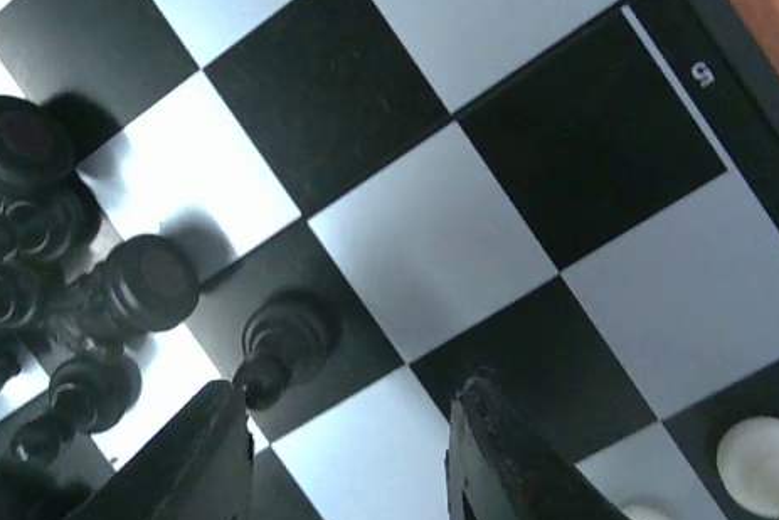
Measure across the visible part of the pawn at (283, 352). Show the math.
Real size ~ 1.5 cm
Edges: (256, 312), (303, 382)
Size in pixels = sqrt((303 - 256)**2 + (382 - 312)**2) = 84 px
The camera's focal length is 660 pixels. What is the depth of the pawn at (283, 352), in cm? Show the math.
Depth = focal length * real size / size in pixels = 660 * 1.5 / 84 = 11.8 cm
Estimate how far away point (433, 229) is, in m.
0.115
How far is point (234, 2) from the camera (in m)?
0.115
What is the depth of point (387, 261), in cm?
11.7
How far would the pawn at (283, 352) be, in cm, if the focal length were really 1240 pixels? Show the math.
Depth = focal length * real size / size in pixels = 1240 * 1.5 / 84 = 22.1 cm
